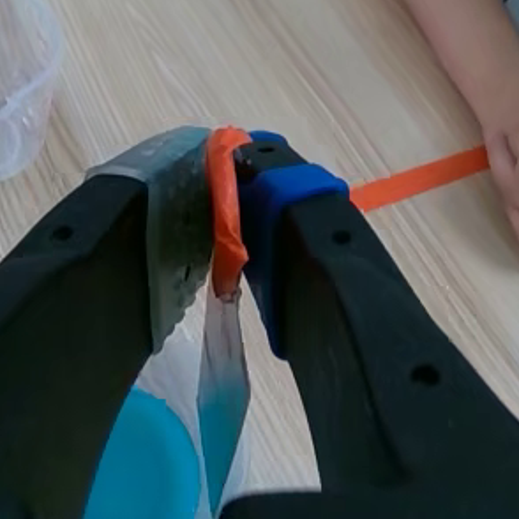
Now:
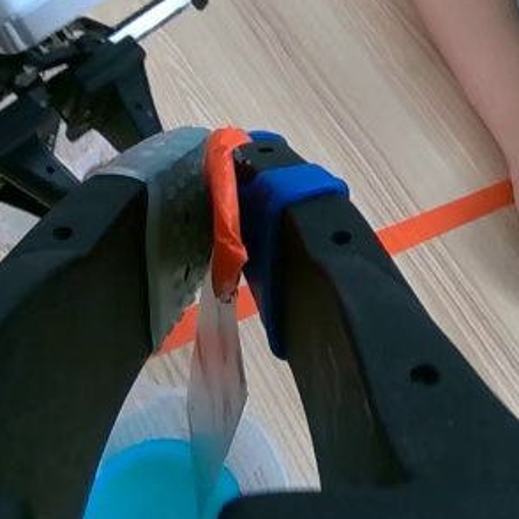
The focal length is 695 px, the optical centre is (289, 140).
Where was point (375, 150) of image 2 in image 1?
[345, 110]
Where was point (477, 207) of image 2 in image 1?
[450, 171]
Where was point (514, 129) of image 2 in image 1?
[488, 93]
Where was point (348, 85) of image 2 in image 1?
[319, 45]
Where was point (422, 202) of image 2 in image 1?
[393, 163]
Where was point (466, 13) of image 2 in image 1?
out of view
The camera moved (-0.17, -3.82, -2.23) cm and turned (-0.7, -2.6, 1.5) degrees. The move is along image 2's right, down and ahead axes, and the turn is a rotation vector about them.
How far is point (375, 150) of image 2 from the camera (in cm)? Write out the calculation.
In image 1: (345, 110)
Lens distortion: small
Without the rotation = (345, 110) rotated by (0.7, 2.6, -1.5) degrees = (376, 99)
Shift in y = 99 - 150 = -51 px
Pixels from centre = 99 - 140 = -41 px
Depth = (focal length × move down - pixels from centre × move ahead) / shift = (695 × (-3.82) - (-41) × (-2.23)) / (-51) = (-2654.9 - 91.43) / (-51) = -2746.33 / (-51) = 53.8 cm
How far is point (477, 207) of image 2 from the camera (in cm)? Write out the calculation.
In image 1: (450, 171)
Lens distortion: small
Without the rotation = (450, 171) rotated by (0.7, 2.6, -1.5) degrees = (484, 158)
Shift in y = 158 - 207 = -49 px
Pixels from centre = 158 - 140 = 18 px
Depth = (focal length × move down - pixels from centre × move ahead) / shift = (695 × (-3.82) - 18 × (-2.23)) / (-49) = (-2654.9 - (-40.14)) / (-49) = -2614.76 / (-49) = 53.4 cm
